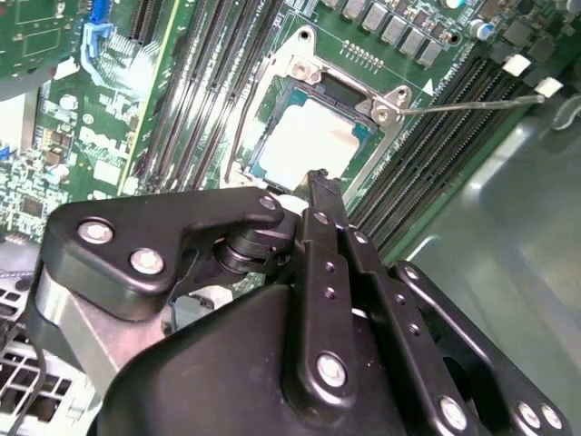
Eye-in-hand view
Input: How far away does the spot at (199, 349) sit from the point where this was shot (millimetres)? Answer in a sentence.
Output: Seen from the camera, the spot at (199, 349) lies at a depth of 61 mm.
Input: How far away does the spot at (540, 210) sit from the point where this was shot (millimetres)? Answer in a sentence.
Output: Seen from the camera, the spot at (540, 210) lies at a depth of 161 mm.
Input: How far away does the spot at (504, 54) sit from the point where this was shot (millimetres)? Answer in a sentence.
Output: Seen from the camera, the spot at (504, 54) lies at a depth of 151 mm.
Input: How far away does the spot at (138, 92) sit from the point where this was shot (millimetres)? Answer in a sentence.
Output: Seen from the camera, the spot at (138, 92) lies at a depth of 179 mm.
Input: How far away does the spot at (466, 373) sit from the point where this was shot (millimetres)? Answer in a sentence.
Output: Seen from the camera, the spot at (466, 373) lies at a depth of 97 mm.
Input: How far away does the spot at (161, 149) sit from the point where this was shot (millimetres)? Answer in a sentence.
Output: Seen from the camera, the spot at (161, 149) lies at a depth of 192 mm.
Input: Estimate depth: the spot at (54, 252). Report lengths in millimetres. Answer in a sentence.
Output: The spot at (54, 252) has a depth from the camera of 66 mm.
